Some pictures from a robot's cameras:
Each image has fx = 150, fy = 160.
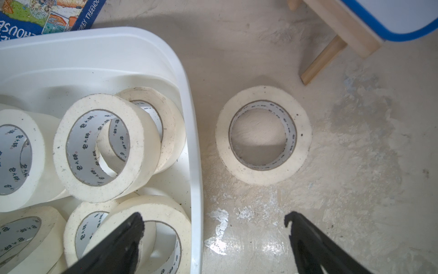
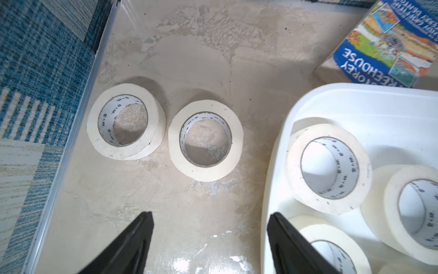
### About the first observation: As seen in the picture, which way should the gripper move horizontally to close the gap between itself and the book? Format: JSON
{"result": "left"}

